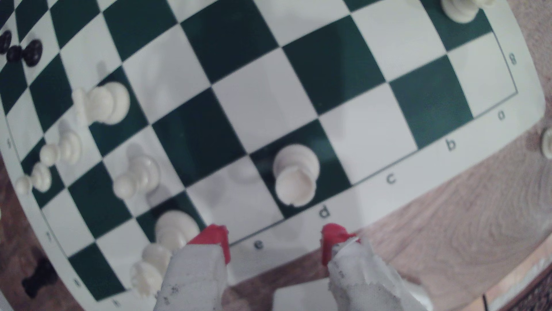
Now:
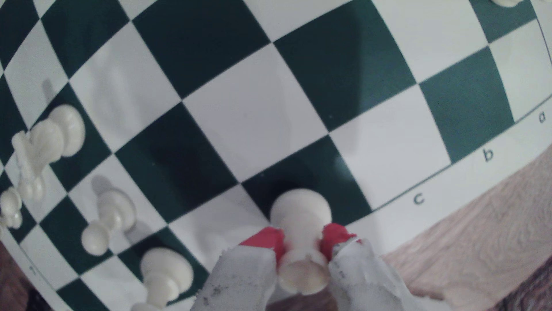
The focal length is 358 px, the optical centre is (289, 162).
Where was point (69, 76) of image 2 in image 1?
[122, 60]
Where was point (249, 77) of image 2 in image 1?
[262, 72]
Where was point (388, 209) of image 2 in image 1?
[365, 185]
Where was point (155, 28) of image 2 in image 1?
[197, 30]
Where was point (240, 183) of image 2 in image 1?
[248, 154]
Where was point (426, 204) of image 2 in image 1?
[397, 184]
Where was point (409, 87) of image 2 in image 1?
[381, 84]
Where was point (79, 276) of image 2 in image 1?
[95, 241]
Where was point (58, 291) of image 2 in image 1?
[69, 258]
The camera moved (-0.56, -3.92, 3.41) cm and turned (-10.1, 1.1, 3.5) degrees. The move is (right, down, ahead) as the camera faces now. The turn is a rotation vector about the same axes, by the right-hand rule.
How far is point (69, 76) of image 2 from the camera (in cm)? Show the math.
Same point in image 1: (122, 60)
Lens distortion: too large to triangulate
Depth ≈ 11.0 cm
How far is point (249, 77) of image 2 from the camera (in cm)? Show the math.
Same point in image 1: (262, 72)
Lens distortion: small
Without the rotation = (262, 72) rotated by (10.1, -1.1, -3.5) degrees = (245, 3)
Disparity in y = 3 − 77 = -74 px
Pixels from centre = 3 − 162 = -159 px
Depth = (focal length × move down − pixels from centre × move ahead) / disparity = (358 × (-3.92) − (-159) × 3.41) / (-74) = (-1403.36 − (-542.19)) / (-74) = -861.17 / (-74) = 11.6 cm
